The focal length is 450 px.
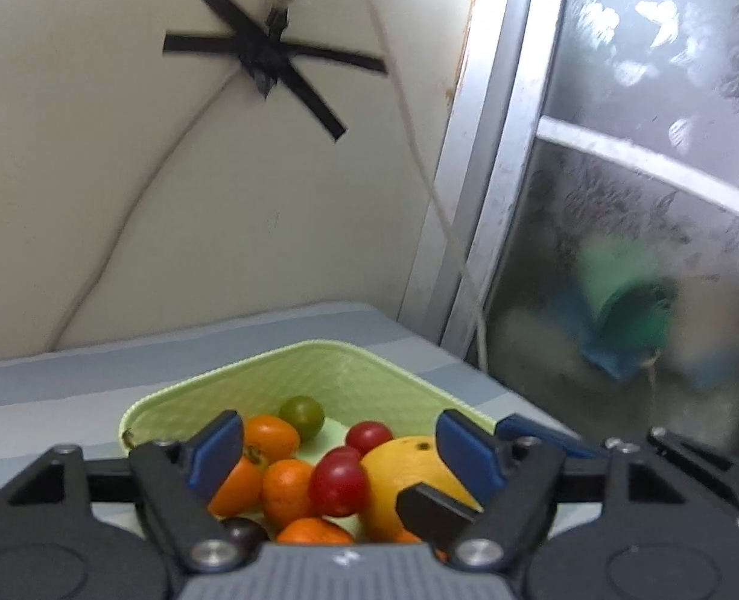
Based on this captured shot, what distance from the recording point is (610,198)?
0.416 metres

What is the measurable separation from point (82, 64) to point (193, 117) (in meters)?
0.101

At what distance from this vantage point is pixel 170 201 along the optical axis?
0.328 metres

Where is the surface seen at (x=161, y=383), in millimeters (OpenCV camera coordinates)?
(-153, 61, 303)

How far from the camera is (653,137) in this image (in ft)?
1.202

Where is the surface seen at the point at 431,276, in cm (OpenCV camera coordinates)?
(7.5, -2.9, 54.3)

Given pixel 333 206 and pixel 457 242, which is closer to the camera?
pixel 333 206

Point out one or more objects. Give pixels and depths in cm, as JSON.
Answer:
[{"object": "green basket", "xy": [336, 368], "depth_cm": 29.1}]

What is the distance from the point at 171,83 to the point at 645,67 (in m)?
0.443

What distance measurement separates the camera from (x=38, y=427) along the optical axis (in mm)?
224

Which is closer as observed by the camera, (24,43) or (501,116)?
(24,43)

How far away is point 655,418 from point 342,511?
15.64 inches

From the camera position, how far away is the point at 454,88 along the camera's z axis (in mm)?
474

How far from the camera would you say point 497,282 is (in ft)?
1.750

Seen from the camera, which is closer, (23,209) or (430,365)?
(23,209)

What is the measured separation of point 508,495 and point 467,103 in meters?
0.475

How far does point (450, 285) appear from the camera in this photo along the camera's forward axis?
55.2cm

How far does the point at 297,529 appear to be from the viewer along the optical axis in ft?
0.520
